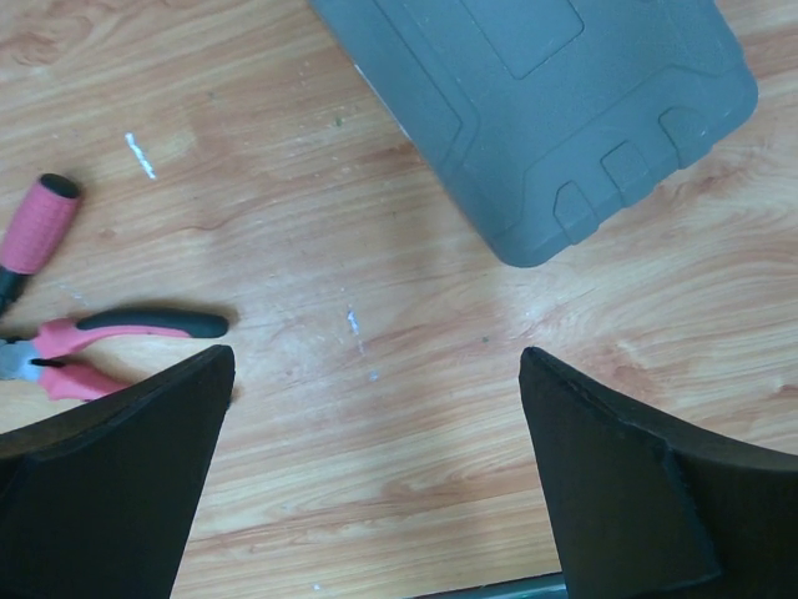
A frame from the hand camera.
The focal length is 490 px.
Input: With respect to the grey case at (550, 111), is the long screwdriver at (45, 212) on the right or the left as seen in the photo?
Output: Left
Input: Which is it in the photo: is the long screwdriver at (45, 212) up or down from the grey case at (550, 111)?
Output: Down
